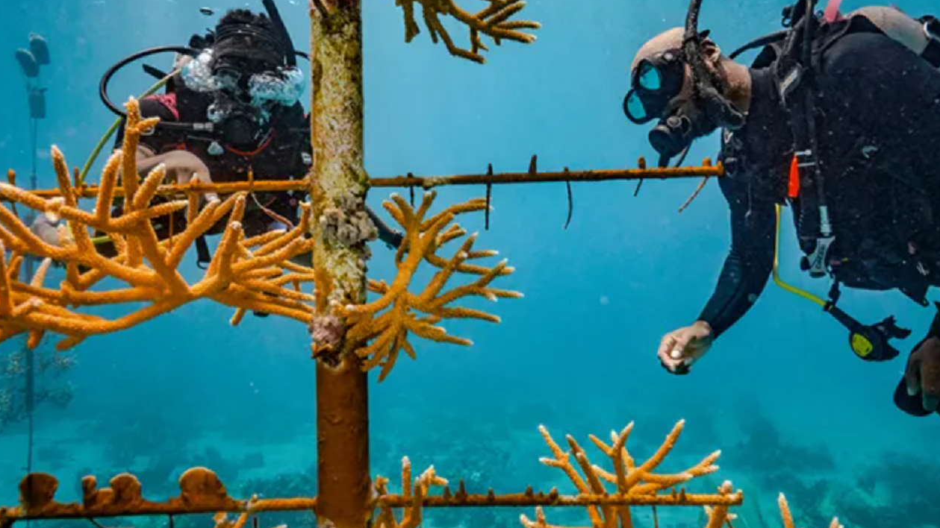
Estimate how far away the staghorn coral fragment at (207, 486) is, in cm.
189.9
